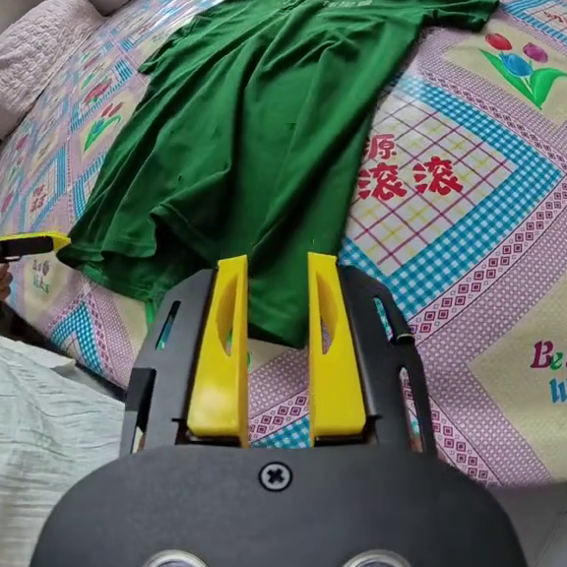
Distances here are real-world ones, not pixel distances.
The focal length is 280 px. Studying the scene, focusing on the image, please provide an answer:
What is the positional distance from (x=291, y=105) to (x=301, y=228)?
16.4 centimetres

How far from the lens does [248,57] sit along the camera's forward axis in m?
0.315

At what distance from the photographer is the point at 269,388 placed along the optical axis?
23.2 cm

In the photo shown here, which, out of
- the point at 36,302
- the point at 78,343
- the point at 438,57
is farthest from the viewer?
the point at 36,302

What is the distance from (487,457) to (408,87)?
369 mm

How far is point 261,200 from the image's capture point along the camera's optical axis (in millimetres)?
264

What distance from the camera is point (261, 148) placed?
0.280 metres

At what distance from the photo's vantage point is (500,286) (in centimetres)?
17.9

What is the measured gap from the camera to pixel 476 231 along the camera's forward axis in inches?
7.60

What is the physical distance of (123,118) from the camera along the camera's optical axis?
441mm

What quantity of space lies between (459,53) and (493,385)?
1.235 feet

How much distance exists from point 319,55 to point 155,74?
1.150 ft

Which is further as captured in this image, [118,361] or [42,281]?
[42,281]

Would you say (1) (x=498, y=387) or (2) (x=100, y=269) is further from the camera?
(2) (x=100, y=269)

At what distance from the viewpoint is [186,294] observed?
9.5cm

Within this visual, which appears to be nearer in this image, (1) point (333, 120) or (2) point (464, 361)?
(2) point (464, 361)

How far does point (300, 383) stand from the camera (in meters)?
0.225

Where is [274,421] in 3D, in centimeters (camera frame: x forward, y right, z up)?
(22.1, -0.8, -11.8)

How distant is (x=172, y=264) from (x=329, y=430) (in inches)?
10.51

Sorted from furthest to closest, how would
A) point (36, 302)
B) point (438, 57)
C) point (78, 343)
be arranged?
1. point (36, 302)
2. point (78, 343)
3. point (438, 57)

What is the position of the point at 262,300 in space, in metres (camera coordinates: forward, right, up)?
(0.238, -0.018, -0.015)

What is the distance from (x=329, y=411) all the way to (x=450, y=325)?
0.556 ft

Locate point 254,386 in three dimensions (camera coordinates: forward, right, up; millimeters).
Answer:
(236, -26, -91)
